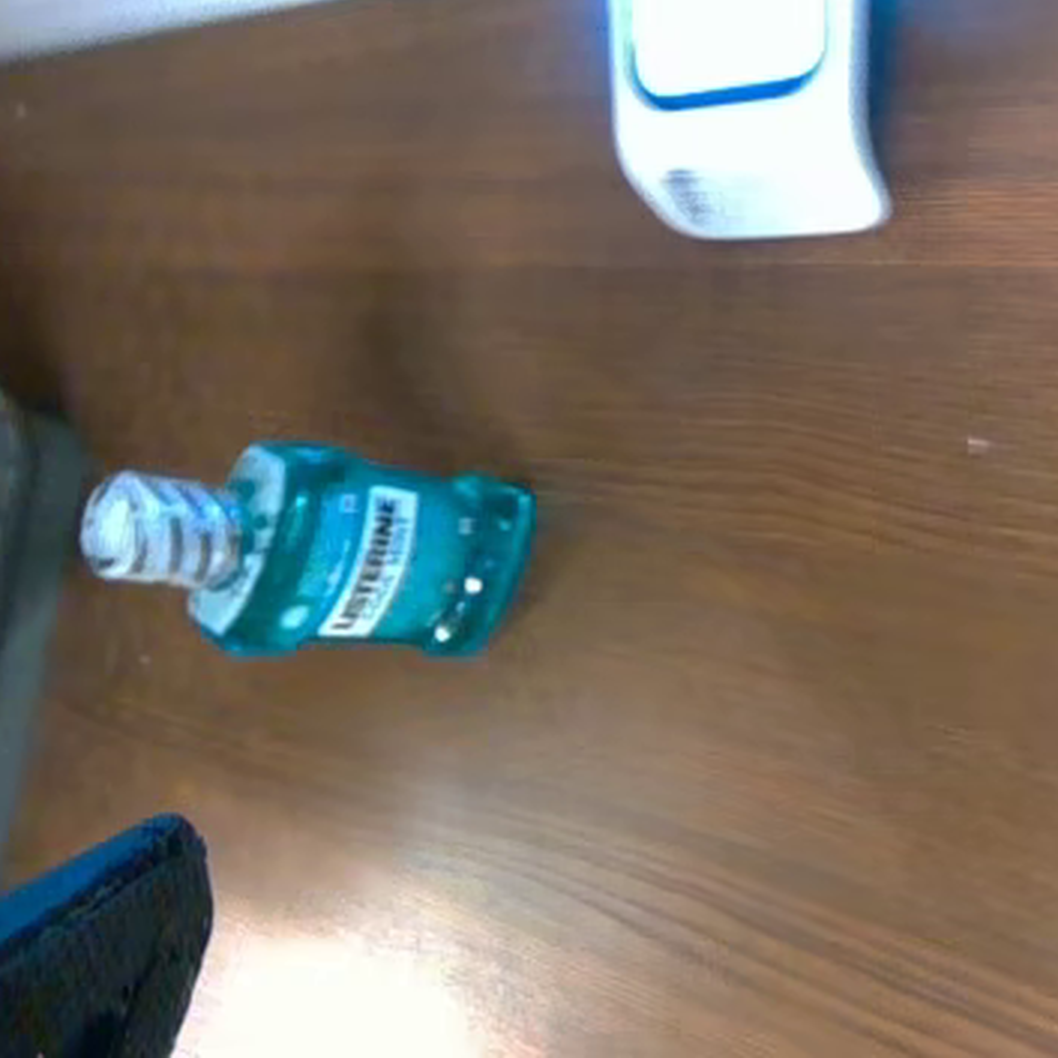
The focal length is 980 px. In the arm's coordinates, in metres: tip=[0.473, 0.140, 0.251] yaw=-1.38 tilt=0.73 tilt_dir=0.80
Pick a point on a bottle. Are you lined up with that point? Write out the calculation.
Bottle: pixel (343, 549)
Going straight down, the gripper lands at: (1032, 728)
Error right in the image ≈ -0.205 m
Error up in the image ≈ 0.058 m
Image right, in the arm's axes = (cos(yaw), sin(yaw)) = (cos(-1.38), sin(-1.38)) = (0.190, -0.982)
Image up, in the arm's axes = (-sin(yaw), cos(yaw)) = (0.982, 0.190)
Move = error right · image right + error up · image up = -0.205 · (0.190, -0.982) + 0.058 · (0.982, 0.190) = (0.018, 0.212) m
New position = tip + move = (0.473, 0.140) + (0.018, 0.212) = (0.491, 0.352) m
Distance to move = √(0.018² + 0.212²) = 0.213 m
Lined up (within 0.02 m)? 0.213 ≥ 0.02, so no
